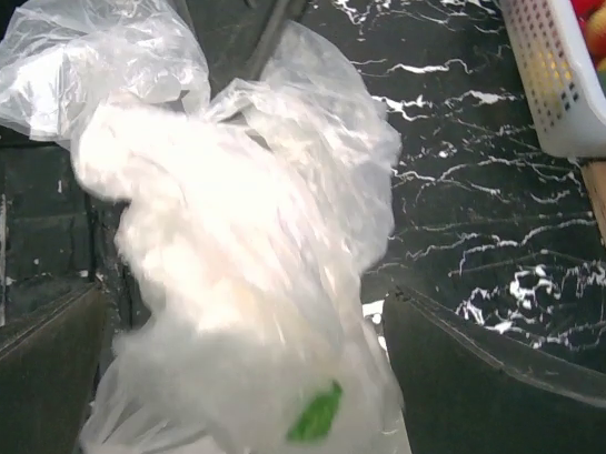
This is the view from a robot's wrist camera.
Q1. What lateral offset separates the basket located at (583, 131) from the gripper's fingertips?
A1. Just about 27.5 cm right.

Q2. what sideways move puts the gripper in line with the plastic bag located at (99, 40)?
A2. It comes to 4.3 cm left.

